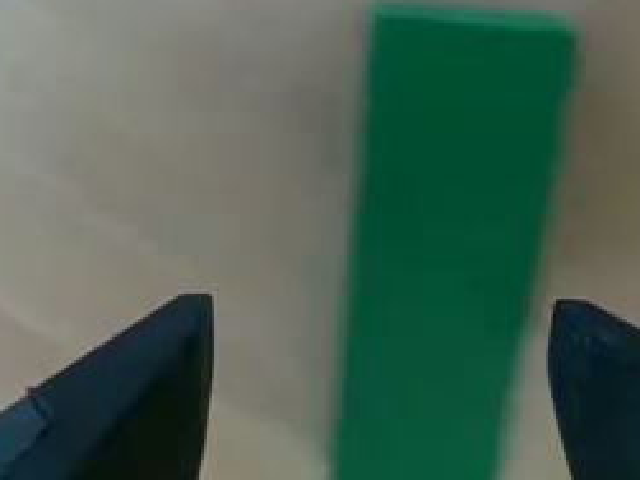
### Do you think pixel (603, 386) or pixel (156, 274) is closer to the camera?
Pixel (603, 386).

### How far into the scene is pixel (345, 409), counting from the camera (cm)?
13.9 centimeters.

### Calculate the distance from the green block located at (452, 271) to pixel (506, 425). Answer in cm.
2.9 centimeters.

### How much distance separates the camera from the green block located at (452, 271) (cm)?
12.8 centimeters.

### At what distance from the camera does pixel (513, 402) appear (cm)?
14.2 centimeters.

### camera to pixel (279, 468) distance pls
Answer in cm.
15.1 centimeters.

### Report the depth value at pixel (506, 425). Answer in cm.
13.8 centimeters.

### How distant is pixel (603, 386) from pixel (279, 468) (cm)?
7.6 centimeters.

